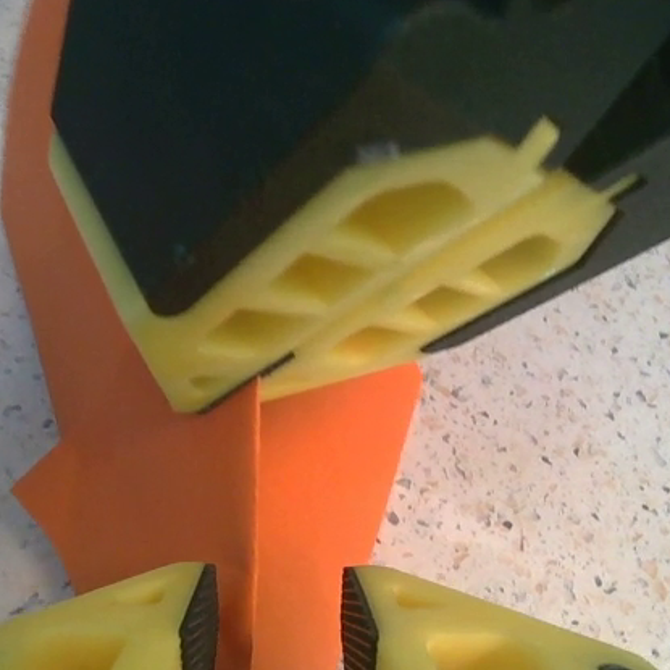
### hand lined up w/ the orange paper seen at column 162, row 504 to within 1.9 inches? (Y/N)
Y.

